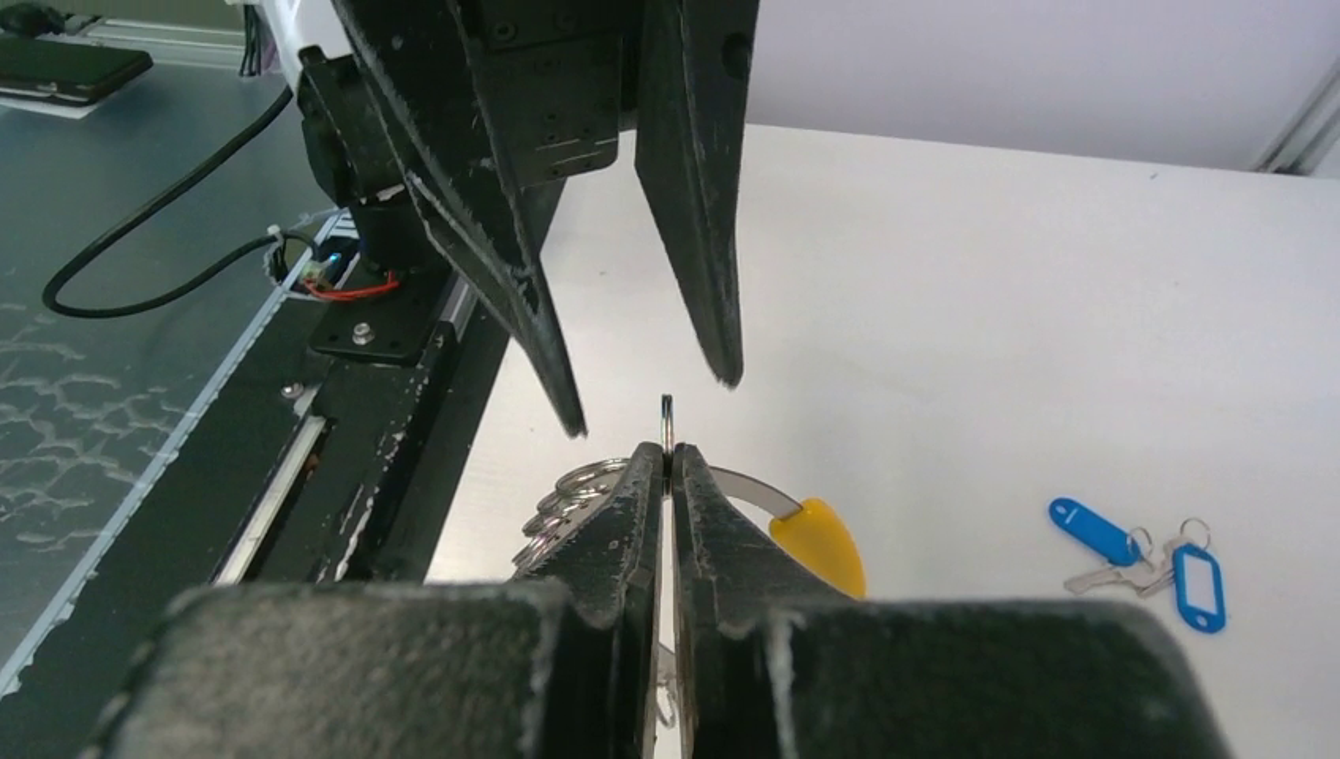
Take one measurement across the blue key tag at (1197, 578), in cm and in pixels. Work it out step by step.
Real size ≈ 4.6 cm
Edge pixels: (1194, 545), (1204, 632)
Apparent size = √((1204 - 1194)² + (632 - 545)²) = 88 px
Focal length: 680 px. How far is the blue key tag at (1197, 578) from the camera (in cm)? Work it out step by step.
Distance from the camera = focal length × real size / apparent size = 680 × 4.6 / 88 = 35.5 cm
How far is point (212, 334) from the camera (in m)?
0.433
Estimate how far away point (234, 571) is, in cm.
33.5
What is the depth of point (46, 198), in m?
0.519
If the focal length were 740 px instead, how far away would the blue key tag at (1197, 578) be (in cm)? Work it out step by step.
Distance from the camera = focal length × real size / apparent size = 740 × 4.6 / 88 = 38.7 cm
